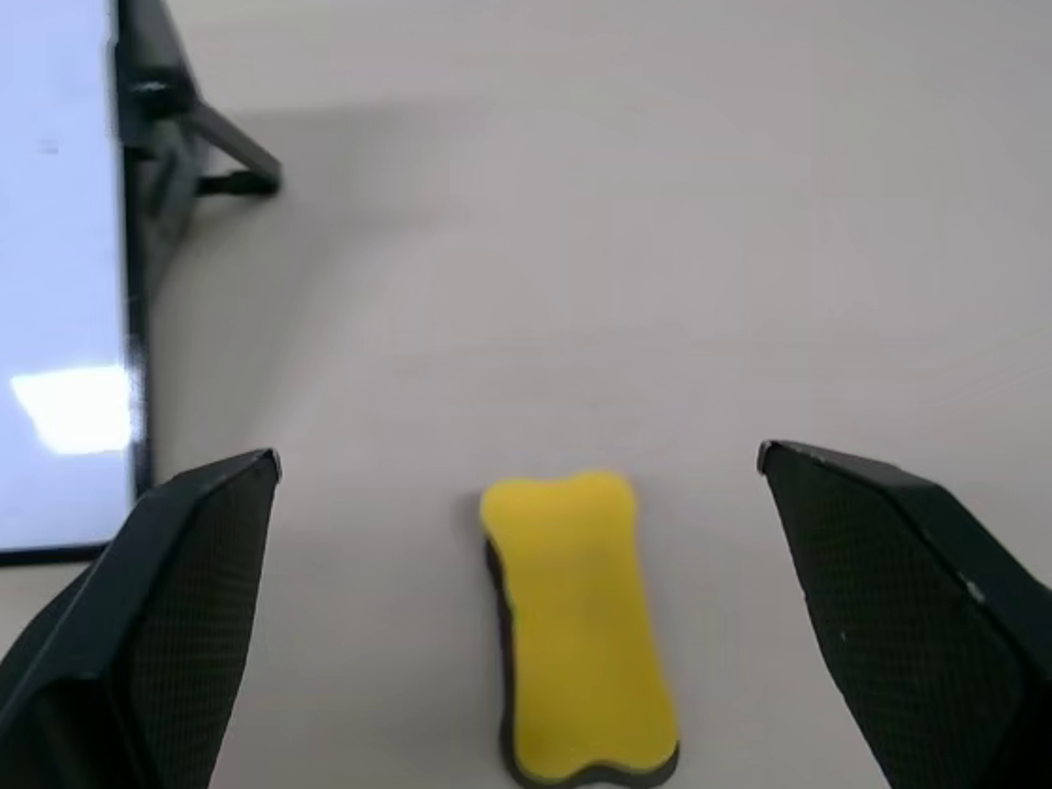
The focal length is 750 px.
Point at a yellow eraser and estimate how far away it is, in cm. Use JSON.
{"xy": [589, 714], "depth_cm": 16.1}
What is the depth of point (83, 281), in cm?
19.8
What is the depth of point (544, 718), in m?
0.161
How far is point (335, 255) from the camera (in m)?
0.262
